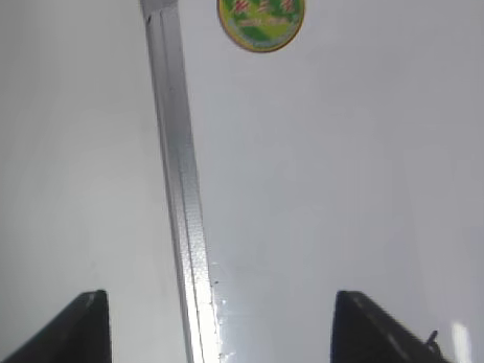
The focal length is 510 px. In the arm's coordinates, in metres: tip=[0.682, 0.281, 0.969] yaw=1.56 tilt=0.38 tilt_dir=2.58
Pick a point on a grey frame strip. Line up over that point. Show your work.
Grey frame strip: at (166, 17)
Where the gripper would land: (142, 237)
Gap right in the image ≈ 0.014 m
Gap up in the image ≈ 0.130 m
Image right, in the arm's axes = (cos(yaw), sin(yaw)) = (cos(1.56), sin(1.56)) = (0.011, 1.000)
Image up, in the arm's axes = (-sin(yaw), cos(yaw)) = (-1.000, 0.011)
Move = gap right · image right + gap up · image up = 0.014 · (0.011, 1.000) + 0.130 · (-1.000, 0.011) = (-0.130, 0.015) m
New position = tip + move = (0.682, 0.281) + (-0.130, 0.015) = (0.552, 0.296) m
Distance to move = √((-0.130)² + 0.015²) = 0.131 m
Already lined up (within 0.02 m)? 0.131 ≥ 0.02, so no
